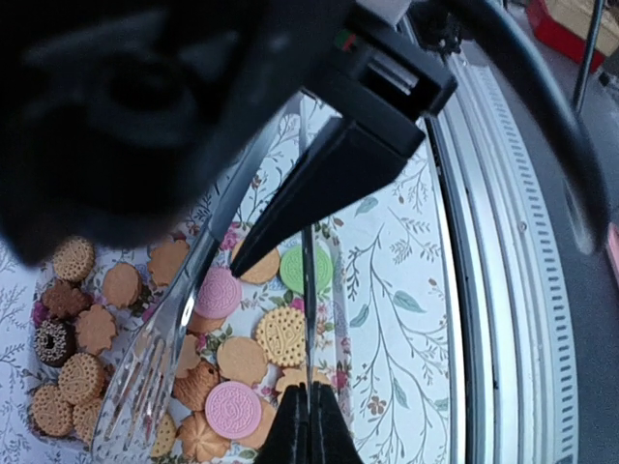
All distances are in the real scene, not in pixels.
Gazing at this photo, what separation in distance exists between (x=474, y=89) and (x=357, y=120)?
16.75 inches

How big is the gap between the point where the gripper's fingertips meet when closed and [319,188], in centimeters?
6.4

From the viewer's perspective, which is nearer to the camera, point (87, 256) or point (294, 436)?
point (294, 436)

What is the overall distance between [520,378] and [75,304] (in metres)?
0.420

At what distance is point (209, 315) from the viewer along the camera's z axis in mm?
244

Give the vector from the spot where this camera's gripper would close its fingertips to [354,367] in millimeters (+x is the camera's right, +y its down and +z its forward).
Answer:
(39, 63, 158)

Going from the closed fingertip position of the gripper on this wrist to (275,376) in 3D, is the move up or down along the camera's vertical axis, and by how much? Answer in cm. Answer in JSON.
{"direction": "down", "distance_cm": 6.6}

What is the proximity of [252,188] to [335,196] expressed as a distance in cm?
22.6

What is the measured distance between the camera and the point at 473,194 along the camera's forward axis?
1.073 feet

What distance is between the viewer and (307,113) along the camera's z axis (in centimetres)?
35.9

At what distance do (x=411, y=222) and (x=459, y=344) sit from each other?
4.96 inches

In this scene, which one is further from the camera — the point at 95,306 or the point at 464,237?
the point at 464,237

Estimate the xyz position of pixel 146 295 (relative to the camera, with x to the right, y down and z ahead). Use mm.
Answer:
(-140, 59, 261)

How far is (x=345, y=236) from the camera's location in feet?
0.982

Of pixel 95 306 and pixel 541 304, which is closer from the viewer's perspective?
pixel 95 306

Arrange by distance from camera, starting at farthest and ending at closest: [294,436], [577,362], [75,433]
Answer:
[577,362], [75,433], [294,436]

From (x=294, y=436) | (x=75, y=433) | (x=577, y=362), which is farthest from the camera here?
(x=577, y=362)

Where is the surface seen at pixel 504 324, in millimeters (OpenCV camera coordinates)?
(191, 93, 270)

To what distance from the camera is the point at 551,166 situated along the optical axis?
357 millimetres

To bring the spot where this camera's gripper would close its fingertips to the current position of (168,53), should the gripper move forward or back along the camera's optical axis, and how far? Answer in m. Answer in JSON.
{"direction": "back", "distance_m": 0.056}

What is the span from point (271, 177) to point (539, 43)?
0.657 metres

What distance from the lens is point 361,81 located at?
80 millimetres

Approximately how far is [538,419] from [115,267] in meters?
0.423

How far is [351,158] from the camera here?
9.0 centimetres

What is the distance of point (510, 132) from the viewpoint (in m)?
0.372

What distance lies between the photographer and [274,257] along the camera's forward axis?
0.275 metres

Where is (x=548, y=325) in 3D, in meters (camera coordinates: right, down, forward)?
(0.252, 0.102, 0.270)
